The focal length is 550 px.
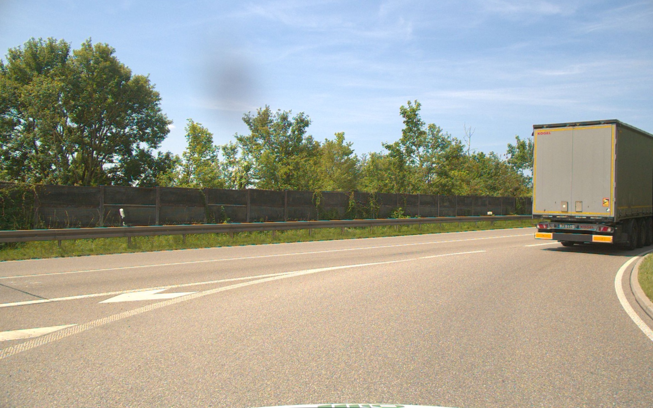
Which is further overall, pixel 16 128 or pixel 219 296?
pixel 16 128

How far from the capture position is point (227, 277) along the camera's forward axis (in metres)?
11.1

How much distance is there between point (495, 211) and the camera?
125 feet

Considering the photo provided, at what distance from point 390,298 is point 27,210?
12792 millimetres

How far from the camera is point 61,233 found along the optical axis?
16.1 meters

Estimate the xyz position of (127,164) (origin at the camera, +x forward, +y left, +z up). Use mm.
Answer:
(30106, 11196, 1905)

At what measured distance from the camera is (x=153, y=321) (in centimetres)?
704

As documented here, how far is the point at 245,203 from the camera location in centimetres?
2260

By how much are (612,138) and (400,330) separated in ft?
42.4

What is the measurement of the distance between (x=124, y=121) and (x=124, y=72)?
3.05 m

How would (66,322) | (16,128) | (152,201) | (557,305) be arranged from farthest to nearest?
(16,128), (152,201), (557,305), (66,322)

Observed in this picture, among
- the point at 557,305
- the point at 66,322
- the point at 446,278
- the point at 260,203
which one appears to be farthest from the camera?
the point at 260,203

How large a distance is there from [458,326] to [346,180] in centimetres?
7121

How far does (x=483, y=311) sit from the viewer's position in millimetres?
7936

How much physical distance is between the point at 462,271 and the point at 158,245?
1046 centimetres

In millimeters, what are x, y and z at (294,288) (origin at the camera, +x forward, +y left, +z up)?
(9776, 675, -1498)

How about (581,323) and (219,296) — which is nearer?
(581,323)

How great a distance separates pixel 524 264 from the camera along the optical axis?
1384 cm

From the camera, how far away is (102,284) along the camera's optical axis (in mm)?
10298

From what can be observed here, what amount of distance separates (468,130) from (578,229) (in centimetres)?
2447

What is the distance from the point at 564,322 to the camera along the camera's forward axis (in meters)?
7.28

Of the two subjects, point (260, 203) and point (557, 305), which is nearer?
point (557, 305)

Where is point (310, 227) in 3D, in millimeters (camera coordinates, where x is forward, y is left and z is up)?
(23197, 888, -1075)
